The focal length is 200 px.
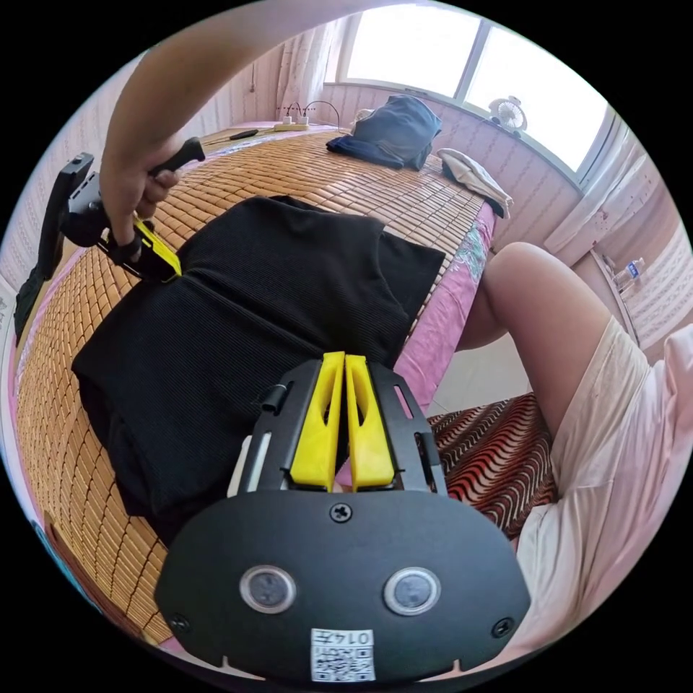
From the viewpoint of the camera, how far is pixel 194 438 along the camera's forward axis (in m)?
0.14

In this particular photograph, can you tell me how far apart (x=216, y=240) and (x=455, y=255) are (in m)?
0.39

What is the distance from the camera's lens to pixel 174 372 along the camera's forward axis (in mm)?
155

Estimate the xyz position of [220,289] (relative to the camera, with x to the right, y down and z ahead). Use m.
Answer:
(-0.146, -0.072, 0.196)

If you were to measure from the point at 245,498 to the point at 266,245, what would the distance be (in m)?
0.27

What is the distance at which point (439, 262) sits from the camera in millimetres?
279

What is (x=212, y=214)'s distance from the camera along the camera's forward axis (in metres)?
0.29

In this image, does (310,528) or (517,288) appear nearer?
(310,528)

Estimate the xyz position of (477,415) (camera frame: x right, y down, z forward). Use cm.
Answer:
(32.5, 15.8, 44.4)

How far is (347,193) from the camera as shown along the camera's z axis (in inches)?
13.49

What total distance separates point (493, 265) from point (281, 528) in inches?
19.77

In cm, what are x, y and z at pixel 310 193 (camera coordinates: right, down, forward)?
(-7.8, -31.5, 32.5)

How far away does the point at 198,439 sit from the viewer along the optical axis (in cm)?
14.4

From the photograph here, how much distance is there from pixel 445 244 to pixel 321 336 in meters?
0.30

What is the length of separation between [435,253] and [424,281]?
0.253 ft

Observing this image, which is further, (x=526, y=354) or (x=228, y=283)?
(x=526, y=354)

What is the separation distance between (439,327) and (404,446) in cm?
21.4

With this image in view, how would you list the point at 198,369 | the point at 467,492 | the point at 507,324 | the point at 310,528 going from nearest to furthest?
the point at 310,528
the point at 198,369
the point at 467,492
the point at 507,324

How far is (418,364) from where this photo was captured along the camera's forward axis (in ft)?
0.72

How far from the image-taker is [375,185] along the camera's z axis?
0.38 metres

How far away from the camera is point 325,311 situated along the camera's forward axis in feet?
0.65

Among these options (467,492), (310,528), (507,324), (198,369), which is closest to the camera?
(310,528)
